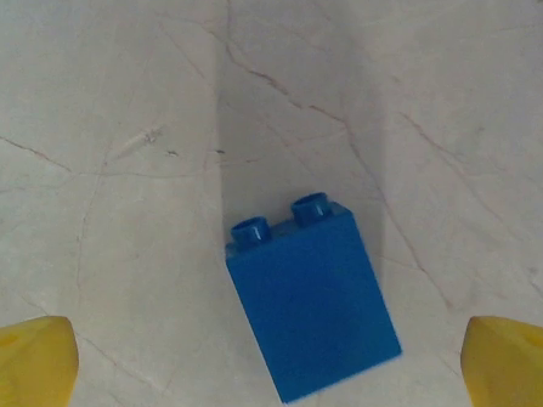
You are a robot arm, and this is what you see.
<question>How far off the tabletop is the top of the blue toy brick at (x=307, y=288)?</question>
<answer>15 millimeters</answer>
